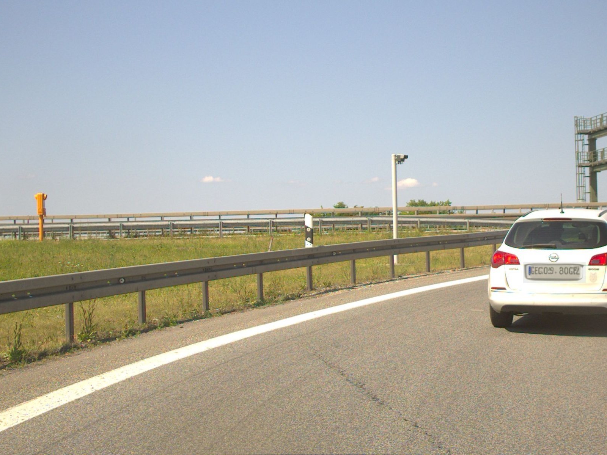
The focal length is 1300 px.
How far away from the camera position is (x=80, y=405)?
958 cm

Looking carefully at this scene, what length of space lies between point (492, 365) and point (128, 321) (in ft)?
18.5

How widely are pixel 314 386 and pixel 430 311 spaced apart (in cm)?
757

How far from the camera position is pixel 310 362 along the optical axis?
1283cm

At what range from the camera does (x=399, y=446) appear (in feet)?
27.1

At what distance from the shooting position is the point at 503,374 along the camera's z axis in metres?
11.9

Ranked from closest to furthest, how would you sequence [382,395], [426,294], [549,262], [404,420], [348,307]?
1. [404,420]
2. [382,395]
3. [549,262]
4. [348,307]
5. [426,294]

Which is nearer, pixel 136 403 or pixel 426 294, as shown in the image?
pixel 136 403

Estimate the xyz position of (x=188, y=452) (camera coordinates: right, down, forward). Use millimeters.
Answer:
(-697, 1359, 7892)

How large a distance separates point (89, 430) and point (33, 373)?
290 centimetres

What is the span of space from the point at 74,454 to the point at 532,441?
2.95 meters

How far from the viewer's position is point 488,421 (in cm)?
935

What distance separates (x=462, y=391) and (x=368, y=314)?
6.64 metres

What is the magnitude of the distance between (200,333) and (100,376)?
3.62 meters

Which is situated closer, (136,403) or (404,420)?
(404,420)

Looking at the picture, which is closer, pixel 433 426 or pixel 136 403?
pixel 433 426

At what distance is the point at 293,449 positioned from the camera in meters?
8.14

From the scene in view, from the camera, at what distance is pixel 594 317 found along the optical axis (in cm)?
1450

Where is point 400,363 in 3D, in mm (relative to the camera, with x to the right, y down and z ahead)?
(936, 1303, 12535)

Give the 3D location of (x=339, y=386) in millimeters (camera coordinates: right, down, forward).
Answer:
(306, 1329, 10964)

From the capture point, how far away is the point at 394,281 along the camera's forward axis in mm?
23706

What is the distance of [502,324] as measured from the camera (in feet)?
50.5

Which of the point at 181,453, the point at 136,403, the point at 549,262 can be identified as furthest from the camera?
the point at 549,262
